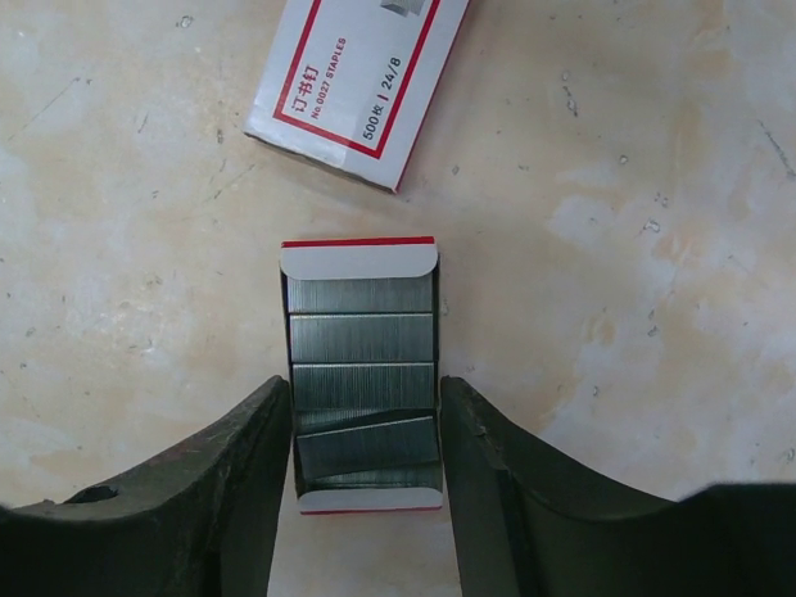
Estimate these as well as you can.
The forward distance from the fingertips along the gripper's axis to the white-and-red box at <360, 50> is 2 in.
